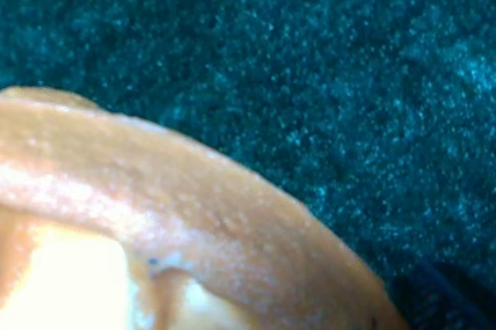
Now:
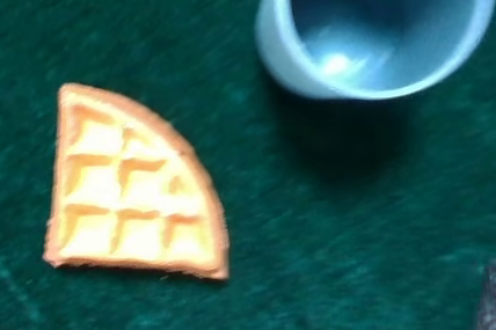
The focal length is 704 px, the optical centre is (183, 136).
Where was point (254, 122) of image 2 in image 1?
out of view
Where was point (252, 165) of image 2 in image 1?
out of view
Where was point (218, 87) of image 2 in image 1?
[429, 44]
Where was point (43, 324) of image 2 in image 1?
out of view
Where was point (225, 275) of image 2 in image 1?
out of view
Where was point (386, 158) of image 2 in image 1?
out of view
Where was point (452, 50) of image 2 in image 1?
out of view
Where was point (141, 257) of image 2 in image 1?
out of view
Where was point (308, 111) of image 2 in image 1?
out of view
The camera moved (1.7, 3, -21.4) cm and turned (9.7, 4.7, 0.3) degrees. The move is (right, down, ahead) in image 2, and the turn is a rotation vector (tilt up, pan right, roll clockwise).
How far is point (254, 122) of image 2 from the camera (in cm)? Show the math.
In image 1: out of view, so can't triangulate
Estimated depth: about 34.9 cm
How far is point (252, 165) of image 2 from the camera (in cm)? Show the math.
In image 1: out of view, so can't triangulate
Estimated depth: about 35.1 cm
